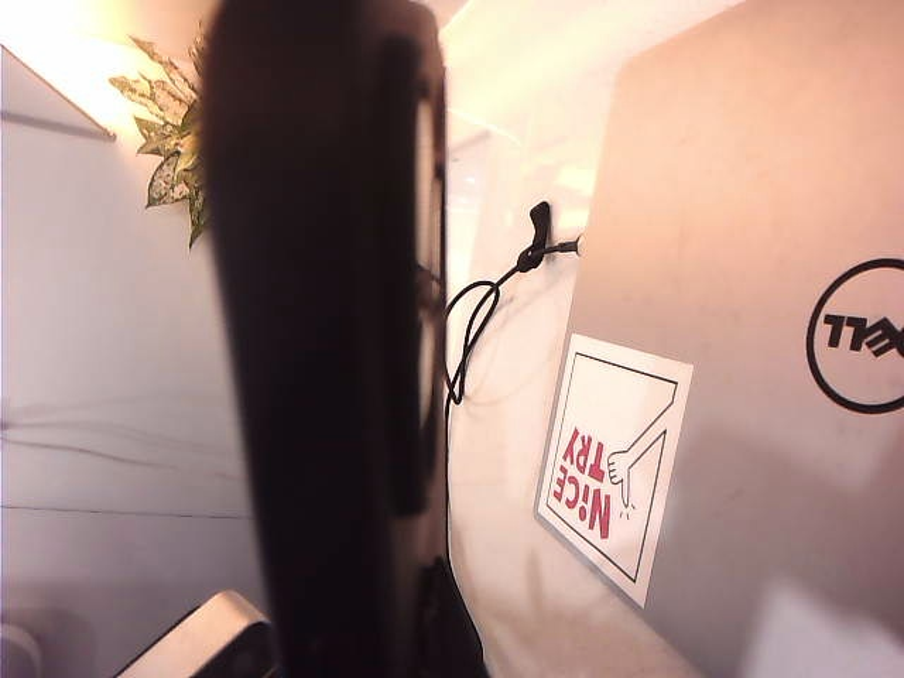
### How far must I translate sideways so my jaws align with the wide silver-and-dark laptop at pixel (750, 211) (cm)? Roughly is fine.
Roughly 10cm to the right for the wide silver-and-dark laptop at pixel (750, 211).

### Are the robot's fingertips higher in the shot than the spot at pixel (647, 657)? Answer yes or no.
Yes.

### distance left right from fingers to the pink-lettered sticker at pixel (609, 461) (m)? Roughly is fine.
Roughly 0.07m to the right for the pink-lettered sticker at pixel (609, 461).

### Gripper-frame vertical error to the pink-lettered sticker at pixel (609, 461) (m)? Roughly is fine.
For the arm to point straight at the pink-lettered sticker at pixel (609, 461), its up/down shift in the gripper's own frame is 0.10m down.

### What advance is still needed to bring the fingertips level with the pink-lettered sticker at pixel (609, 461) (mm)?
140mm more.

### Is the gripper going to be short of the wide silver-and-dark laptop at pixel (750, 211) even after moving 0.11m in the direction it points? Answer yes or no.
Yes.

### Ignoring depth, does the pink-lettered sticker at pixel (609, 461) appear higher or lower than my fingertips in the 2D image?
In the 2D image, the pink-lettered sticker at pixel (609, 461) appears higher than the fingertips.

